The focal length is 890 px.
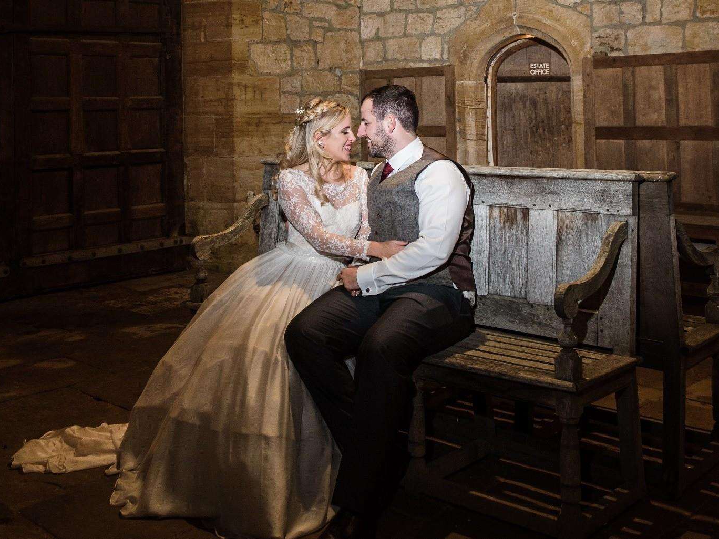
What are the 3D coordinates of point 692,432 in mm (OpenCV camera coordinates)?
(1427, 698, 3805)

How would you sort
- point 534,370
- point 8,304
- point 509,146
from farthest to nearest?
1. point 509,146
2. point 8,304
3. point 534,370

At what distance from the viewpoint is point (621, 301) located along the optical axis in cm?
323

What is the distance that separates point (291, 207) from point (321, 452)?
1.03 m

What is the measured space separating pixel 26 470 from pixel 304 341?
1.27 metres

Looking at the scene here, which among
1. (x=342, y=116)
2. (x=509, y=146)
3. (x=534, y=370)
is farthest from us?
(x=509, y=146)

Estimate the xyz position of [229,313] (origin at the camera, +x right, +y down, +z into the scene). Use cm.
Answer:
(-51, 17, 349)

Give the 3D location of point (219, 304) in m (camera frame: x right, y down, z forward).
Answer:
(-0.56, 0.14, 3.58)

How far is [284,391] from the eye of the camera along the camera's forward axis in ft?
10.3

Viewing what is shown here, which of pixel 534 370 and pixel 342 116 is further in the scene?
pixel 342 116

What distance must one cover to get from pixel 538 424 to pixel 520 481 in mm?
650

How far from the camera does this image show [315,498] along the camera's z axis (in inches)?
122

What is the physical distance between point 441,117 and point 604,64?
5.11 ft

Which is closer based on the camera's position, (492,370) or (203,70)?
(492,370)

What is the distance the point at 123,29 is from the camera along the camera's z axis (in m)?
7.01

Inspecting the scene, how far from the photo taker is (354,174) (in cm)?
381

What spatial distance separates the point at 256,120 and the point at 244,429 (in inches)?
185

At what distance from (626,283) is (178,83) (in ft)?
17.0

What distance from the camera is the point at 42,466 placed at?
3.49 m

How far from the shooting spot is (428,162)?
3.27 m

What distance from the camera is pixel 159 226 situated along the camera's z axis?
298 inches

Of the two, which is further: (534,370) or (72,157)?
(72,157)

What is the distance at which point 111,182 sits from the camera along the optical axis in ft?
23.4
